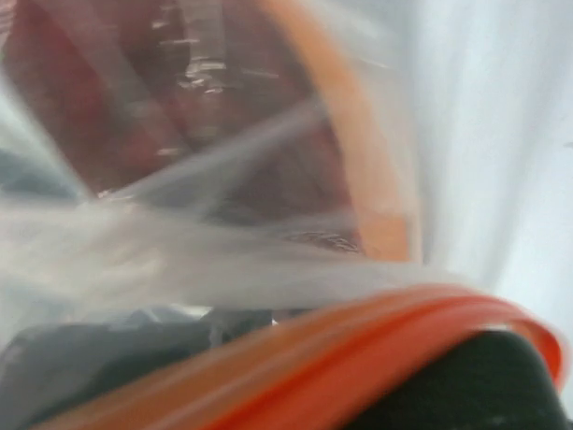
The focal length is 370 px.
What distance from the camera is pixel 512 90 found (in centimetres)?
18.1

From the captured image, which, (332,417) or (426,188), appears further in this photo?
(426,188)

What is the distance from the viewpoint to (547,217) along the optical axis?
0.195 m

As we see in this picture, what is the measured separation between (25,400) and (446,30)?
0.214 m

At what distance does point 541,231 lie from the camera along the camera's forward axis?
19.8cm

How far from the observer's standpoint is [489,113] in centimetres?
18.8

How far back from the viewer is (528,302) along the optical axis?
8.40 inches

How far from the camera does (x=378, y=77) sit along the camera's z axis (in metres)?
0.194

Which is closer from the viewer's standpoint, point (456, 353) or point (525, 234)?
point (456, 353)

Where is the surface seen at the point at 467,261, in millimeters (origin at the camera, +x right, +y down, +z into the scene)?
(108, 28, 218)

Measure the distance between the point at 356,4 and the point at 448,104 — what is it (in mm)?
72

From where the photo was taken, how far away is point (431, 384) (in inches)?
1.22

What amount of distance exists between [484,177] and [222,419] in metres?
0.202

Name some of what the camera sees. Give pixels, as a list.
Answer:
- bag (217, 129)

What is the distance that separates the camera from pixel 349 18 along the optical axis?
0.194 m

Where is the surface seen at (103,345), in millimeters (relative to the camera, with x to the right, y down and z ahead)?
(-17, 12, 34)

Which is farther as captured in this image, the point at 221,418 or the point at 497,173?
the point at 497,173
